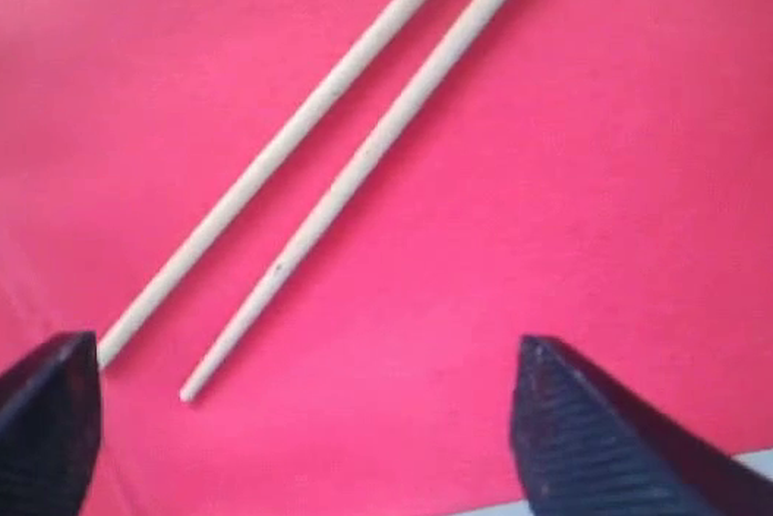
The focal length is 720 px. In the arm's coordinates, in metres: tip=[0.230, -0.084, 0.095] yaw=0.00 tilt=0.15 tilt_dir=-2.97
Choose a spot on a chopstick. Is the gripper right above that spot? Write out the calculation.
Chopstick: pixel (445, 60)
Spot straight below the gripper: (362, 172)
Error right in the image: about 0.022 m
Error up in the image: about 0.033 m
Image right, in the arm's axes = (cos(yaw), sin(yaw)) = (cos(0.00), sin(0.00)) = (1.000, 0.000)
Image up, in the arm's axes = (-sin(yaw), cos(yaw)) = (0.000, 1.000)
Move = error right * image right + error up * image up = 0.022 * (1.000, 0.000) + 0.033 * (0.000, 1.000) = (0.022, 0.033) m
Goal = tip + move = (0.230, -0.084) + (0.022, 0.033) = (0.252, -0.051) m
Distance to move = sqrt(0.022^2 + 0.033^2) = 0.040 m
Lined up (within 0.02 m)? 0.040 >= 0.02, so no
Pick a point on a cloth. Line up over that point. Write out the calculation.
Cloth: pixel (136, 27)
Spot straight below the gripper: (362, 172)
Error right in the image: about -0.068 m
Error up in the image: about 0.039 m
Image right, in the arm's axes = (cos(yaw), sin(yaw)) = (cos(0.00), sin(0.00)) = (1.000, 0.000)
Image up, in the arm's axes = (-sin(yaw), cos(yaw)) = (0.000, 1.000)
Move = error right * image right + error up * image up = -0.068 * (1.000, 0.000) + 0.039 * (0.000, 1.000) = (-0.068, 0.039) m
Goal = tip + move = (0.230, -0.084) + (-0.068, 0.039) = (0.162, -0.045) m
Distance to move = sqrt((-0.068)^2 + 0.039^2) = 0.078 m
Lined up to begin with (within 0.02 m)? 0.078 >= 0.02, so no
